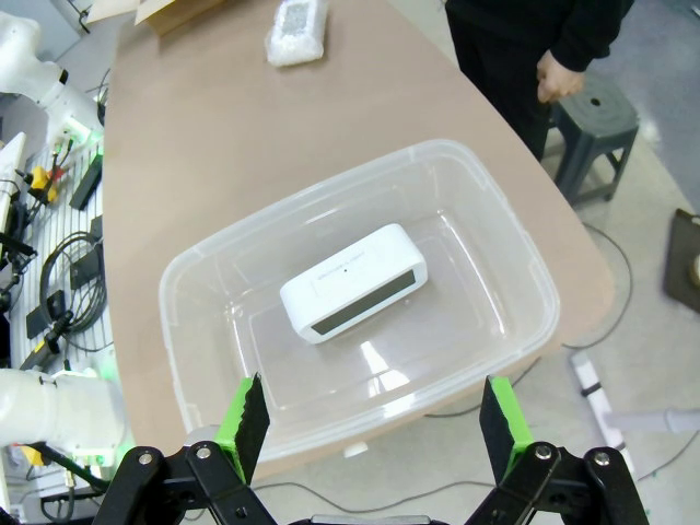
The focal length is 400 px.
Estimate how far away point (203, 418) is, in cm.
33.3
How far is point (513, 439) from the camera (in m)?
0.095
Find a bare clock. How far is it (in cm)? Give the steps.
Position in the image: (352, 282)
Edge pixels: (290, 321), (417, 248)
Span in pixels = sqrt((417 - 290)^2 + (321 - 248)^2) = 146 px
Physical span ≈ 13.3 cm
Depth = focal length * physical span / span in pixels = 400 * 13.3 / 146 = 36.4 cm
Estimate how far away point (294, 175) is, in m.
0.498
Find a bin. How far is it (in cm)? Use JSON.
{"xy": [514, 284], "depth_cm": 34.6}
